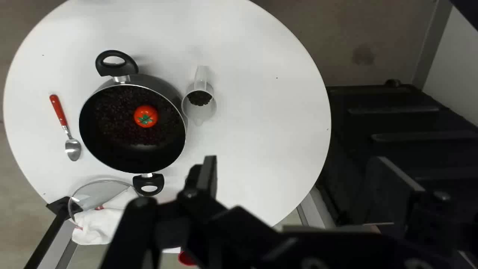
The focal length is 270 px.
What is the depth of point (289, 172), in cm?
87.7
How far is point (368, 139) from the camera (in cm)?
115.6
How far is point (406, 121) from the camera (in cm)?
125.6
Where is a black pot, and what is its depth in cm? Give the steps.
Location: (133, 157)
Edges: (102, 162), (160, 79)
Apparent span = sqrt((160 - 102)^2 + (162 - 79)^2) = 101 px
Real span: about 25.6 cm
Depth = focal length * real span / apparent span = 270 * 25.6 / 101 = 68.4 cm
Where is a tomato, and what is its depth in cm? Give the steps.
Location: (146, 116)
Edges: (135, 110), (157, 121)
Apparent span = sqrt((157 - 135)^2 + (121 - 110)^2) = 25 px
Real span: about 6.1 cm
Depth = focal length * real span / apparent span = 270 * 6.1 / 25 = 65.9 cm
